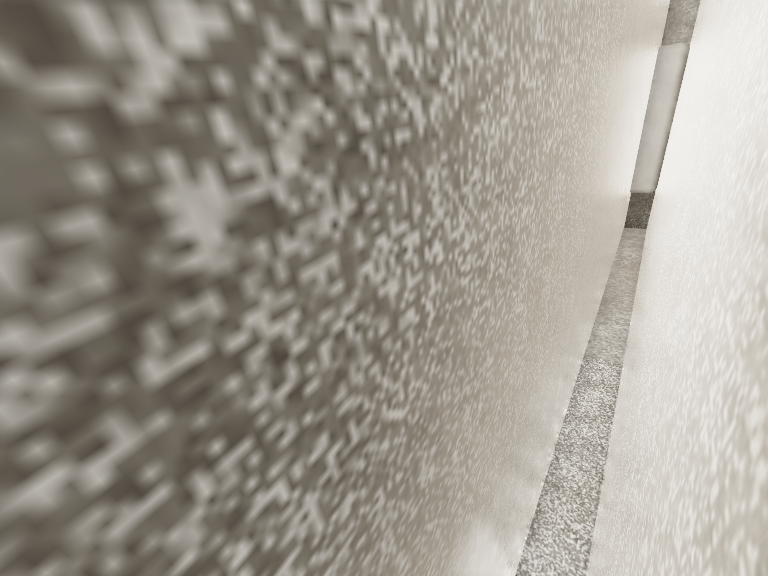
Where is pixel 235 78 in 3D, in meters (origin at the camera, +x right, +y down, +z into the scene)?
(-0.041, -0.058, 0.094)

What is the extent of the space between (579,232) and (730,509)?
2.153 feet

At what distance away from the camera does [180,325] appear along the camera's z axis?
9.5 centimetres

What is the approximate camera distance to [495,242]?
0.29 meters

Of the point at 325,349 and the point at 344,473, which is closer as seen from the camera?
the point at 325,349

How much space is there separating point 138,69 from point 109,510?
4.29 inches

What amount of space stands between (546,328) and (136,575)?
1.996 ft

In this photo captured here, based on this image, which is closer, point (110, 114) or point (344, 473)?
point (110, 114)

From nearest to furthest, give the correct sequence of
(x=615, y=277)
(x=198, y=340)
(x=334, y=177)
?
1. (x=198, y=340)
2. (x=334, y=177)
3. (x=615, y=277)

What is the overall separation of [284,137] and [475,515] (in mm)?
472

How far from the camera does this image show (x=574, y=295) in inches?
33.11

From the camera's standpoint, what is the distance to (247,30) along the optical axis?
95 millimetres

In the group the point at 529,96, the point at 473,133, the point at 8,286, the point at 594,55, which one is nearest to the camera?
the point at 8,286

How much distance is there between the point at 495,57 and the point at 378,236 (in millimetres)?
165

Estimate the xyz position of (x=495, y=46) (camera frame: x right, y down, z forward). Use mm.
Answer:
(73, -159, 224)

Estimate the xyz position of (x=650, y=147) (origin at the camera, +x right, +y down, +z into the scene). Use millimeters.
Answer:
(1752, -924, 2238)

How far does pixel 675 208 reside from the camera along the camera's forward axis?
690 millimetres

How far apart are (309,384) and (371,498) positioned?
0.10 metres

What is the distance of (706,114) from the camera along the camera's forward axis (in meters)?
0.53

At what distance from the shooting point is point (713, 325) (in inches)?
9.11

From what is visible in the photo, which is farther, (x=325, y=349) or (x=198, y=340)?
(x=325, y=349)

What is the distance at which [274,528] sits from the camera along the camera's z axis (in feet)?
0.46

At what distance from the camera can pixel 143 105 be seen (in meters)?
0.08
